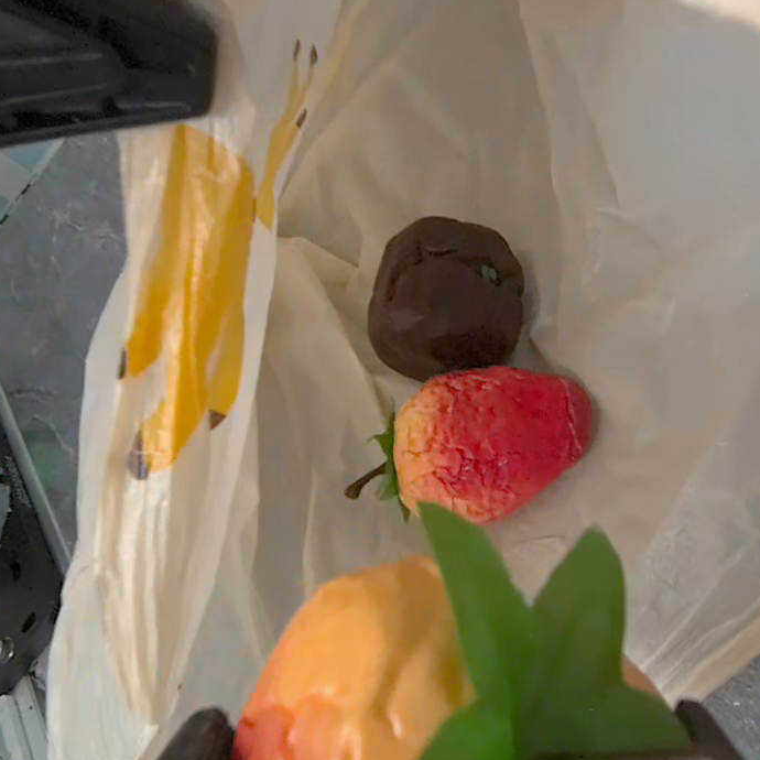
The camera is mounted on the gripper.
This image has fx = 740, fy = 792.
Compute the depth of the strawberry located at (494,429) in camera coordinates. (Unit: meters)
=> Its depth is about 0.255 m.
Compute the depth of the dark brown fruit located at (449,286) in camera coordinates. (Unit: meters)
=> Its depth is about 0.278 m.
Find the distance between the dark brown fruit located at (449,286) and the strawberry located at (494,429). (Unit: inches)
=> Somewhere around 2.2 in.
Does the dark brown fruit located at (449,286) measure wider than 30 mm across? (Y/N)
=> Y
